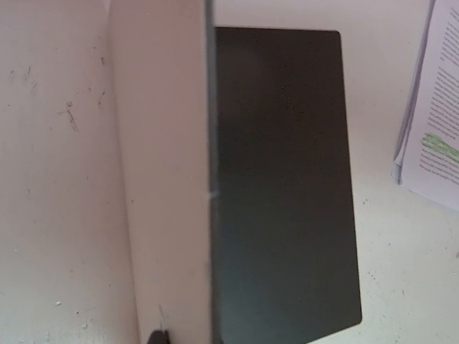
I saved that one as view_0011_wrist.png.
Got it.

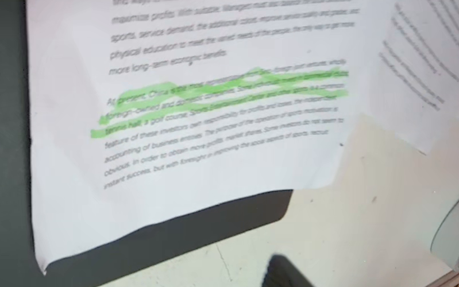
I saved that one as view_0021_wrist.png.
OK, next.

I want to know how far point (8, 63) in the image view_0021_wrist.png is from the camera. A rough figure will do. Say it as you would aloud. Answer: One hundred eleven millimetres
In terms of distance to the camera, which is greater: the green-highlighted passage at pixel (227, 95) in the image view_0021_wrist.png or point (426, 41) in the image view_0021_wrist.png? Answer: Point (426, 41) in the image view_0021_wrist.png
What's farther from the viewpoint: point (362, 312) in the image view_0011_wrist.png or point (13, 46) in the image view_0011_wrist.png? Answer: Point (362, 312) in the image view_0011_wrist.png
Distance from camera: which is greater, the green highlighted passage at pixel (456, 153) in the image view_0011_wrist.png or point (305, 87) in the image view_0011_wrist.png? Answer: The green highlighted passage at pixel (456, 153) in the image view_0011_wrist.png
